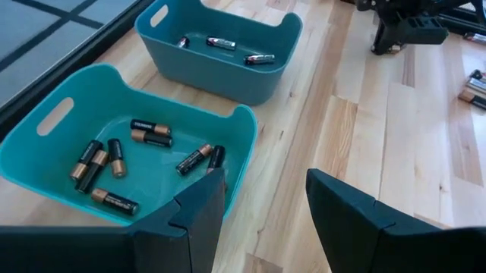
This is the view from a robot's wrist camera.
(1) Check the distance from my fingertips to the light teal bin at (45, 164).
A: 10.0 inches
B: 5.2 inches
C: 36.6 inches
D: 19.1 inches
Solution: A: 10.0 inches
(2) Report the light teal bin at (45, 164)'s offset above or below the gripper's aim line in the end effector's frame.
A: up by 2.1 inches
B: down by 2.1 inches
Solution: B: down by 2.1 inches
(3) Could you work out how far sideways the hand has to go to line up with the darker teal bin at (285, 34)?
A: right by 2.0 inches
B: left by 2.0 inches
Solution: A: right by 2.0 inches
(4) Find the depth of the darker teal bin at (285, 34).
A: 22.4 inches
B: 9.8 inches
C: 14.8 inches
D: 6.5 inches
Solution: C: 14.8 inches
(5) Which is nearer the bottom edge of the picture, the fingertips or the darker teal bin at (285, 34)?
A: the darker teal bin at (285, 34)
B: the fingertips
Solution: B: the fingertips
